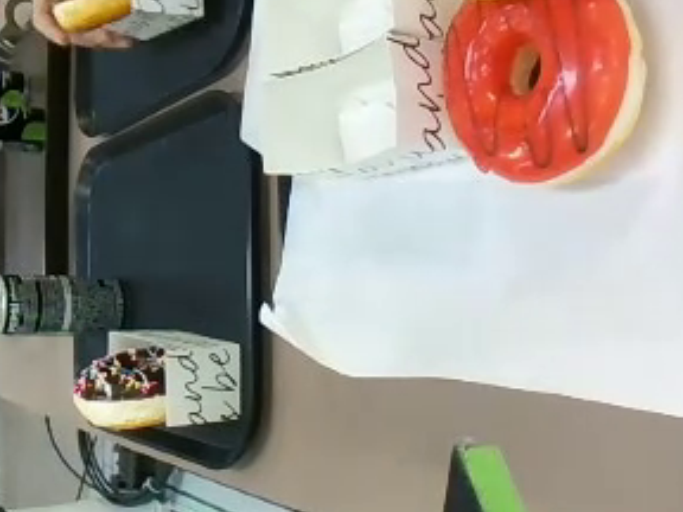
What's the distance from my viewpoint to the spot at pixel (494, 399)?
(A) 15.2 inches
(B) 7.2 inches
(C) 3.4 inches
(A)
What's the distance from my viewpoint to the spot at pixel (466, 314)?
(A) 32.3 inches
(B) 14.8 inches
(B)
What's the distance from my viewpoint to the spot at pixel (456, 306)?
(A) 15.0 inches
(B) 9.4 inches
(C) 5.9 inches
(A)
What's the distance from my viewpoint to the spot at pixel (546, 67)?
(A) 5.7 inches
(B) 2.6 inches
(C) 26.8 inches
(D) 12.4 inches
(D)
